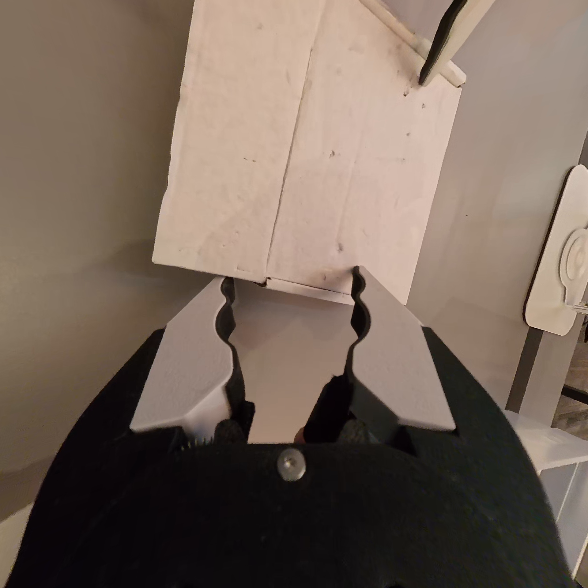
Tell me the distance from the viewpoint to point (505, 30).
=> 9.4 inches.
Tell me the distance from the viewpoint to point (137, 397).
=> 2.6 inches.
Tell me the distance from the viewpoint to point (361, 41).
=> 5.0 inches.
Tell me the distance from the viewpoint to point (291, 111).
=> 4.7 inches.
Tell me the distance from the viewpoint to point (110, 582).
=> 1.4 inches.
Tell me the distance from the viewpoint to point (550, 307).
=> 14.4 inches.
